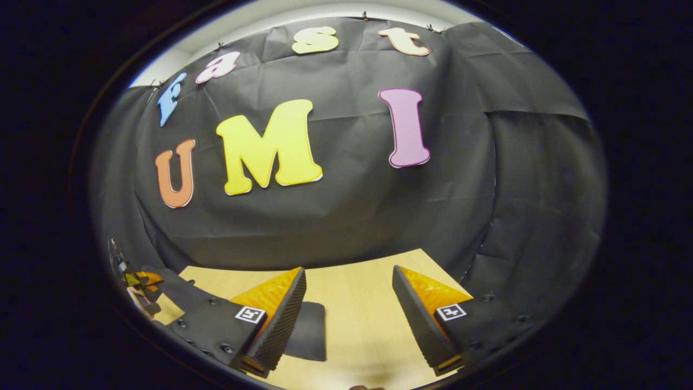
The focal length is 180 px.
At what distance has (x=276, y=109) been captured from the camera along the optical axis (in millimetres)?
434

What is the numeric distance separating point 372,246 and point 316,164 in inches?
14.88

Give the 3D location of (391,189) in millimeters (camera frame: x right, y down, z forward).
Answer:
(138, -38, 540)

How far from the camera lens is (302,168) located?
0.486m

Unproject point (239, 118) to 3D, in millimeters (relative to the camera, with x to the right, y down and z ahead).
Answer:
(-348, -297, 418)

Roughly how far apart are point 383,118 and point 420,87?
0.231 meters

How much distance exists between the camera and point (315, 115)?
0.457 m

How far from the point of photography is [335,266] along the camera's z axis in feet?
1.947

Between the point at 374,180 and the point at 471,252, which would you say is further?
the point at 471,252

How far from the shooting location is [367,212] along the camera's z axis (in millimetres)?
548

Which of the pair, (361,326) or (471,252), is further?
(471,252)

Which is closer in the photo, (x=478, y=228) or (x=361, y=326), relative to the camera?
(x=361, y=326)

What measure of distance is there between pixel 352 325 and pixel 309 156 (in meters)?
0.523

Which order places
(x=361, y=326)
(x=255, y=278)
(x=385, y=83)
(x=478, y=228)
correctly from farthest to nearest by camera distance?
(x=478, y=228), (x=255, y=278), (x=385, y=83), (x=361, y=326)

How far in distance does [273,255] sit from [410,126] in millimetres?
683

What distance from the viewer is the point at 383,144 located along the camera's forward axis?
0.492 meters

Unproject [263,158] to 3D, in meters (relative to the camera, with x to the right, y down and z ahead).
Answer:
(-0.253, -0.143, 0.463)

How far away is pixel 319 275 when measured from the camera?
21.20 inches

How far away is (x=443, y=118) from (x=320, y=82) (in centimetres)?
45.7

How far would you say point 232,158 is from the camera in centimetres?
44.8

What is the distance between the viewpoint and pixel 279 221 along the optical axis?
0.515 metres

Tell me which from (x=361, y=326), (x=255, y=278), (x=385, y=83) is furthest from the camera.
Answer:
(x=255, y=278)

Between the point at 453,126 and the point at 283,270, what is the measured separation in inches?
35.42
